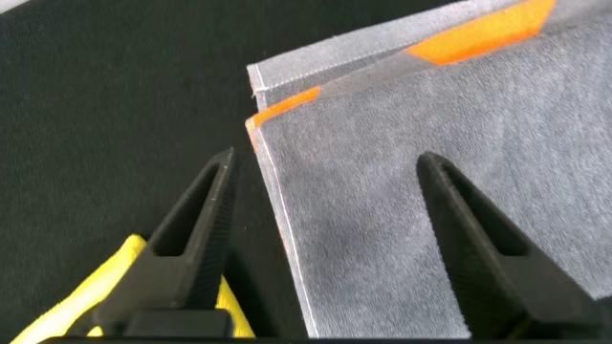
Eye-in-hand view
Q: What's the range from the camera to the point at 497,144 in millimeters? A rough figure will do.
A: Close to 192mm.
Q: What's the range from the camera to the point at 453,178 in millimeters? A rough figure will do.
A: Close to 105mm.
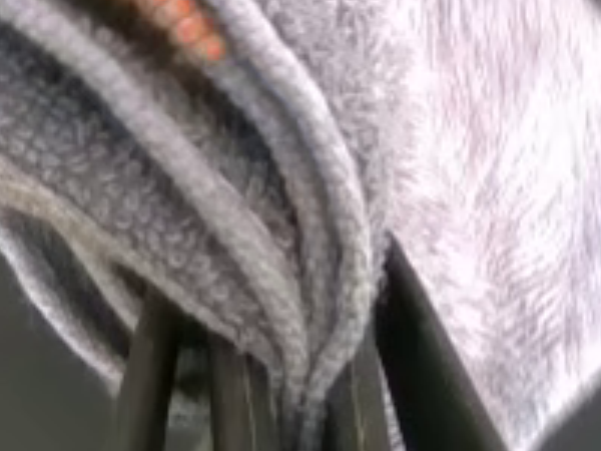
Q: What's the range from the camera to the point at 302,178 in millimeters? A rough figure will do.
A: Close to 106mm.
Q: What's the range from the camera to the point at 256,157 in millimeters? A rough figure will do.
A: Close to 107mm.
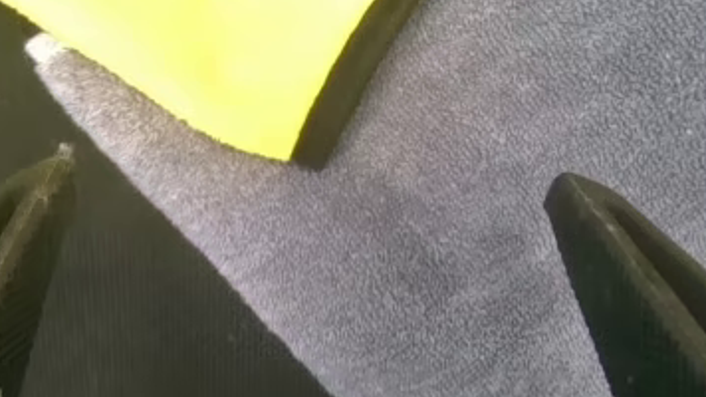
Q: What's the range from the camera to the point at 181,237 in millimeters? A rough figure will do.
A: Close to 188mm.
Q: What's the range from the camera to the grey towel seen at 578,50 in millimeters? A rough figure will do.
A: Close to 187mm.
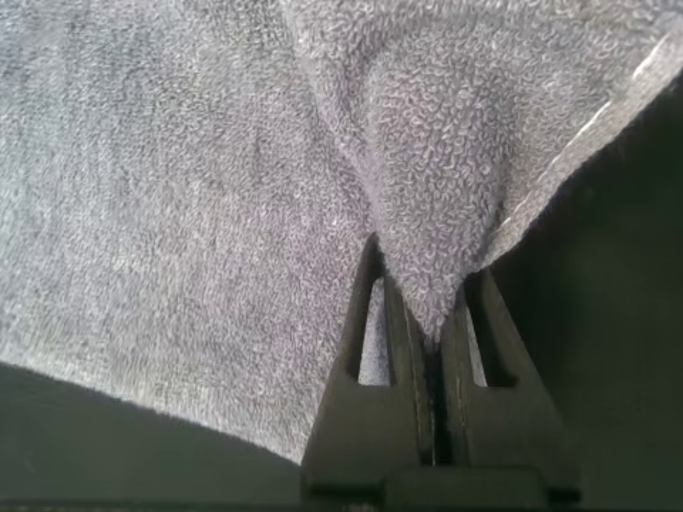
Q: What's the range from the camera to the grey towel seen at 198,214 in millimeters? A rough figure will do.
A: Close to 156mm.
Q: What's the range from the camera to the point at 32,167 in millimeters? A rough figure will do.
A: Close to 166mm.
